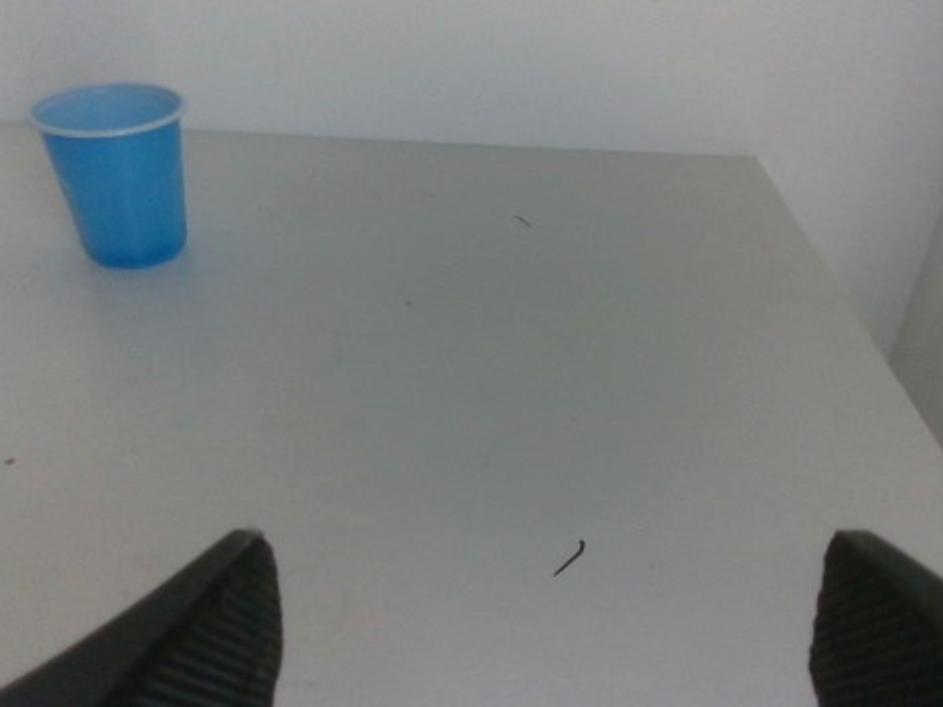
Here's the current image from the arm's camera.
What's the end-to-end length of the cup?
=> 9.4 centimeters
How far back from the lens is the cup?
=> 45.4 centimeters
